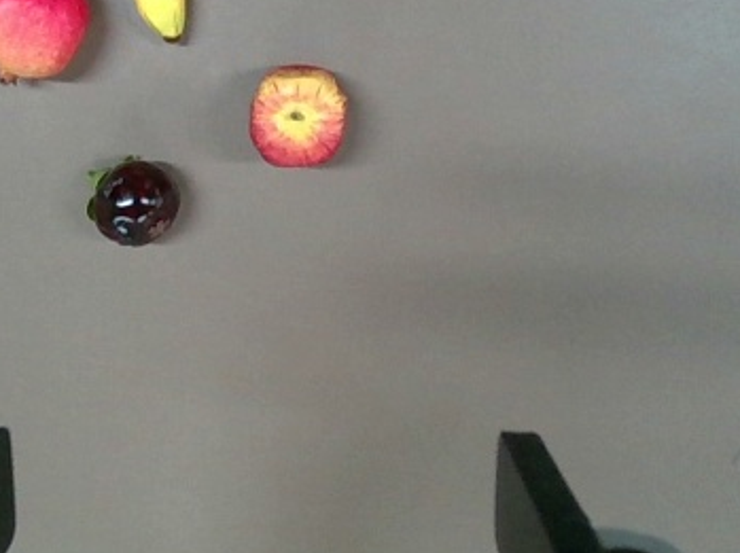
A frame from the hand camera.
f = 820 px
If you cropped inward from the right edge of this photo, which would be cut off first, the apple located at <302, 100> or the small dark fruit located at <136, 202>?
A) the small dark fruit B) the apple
B

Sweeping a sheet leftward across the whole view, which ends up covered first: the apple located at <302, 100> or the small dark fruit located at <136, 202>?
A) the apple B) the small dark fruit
A

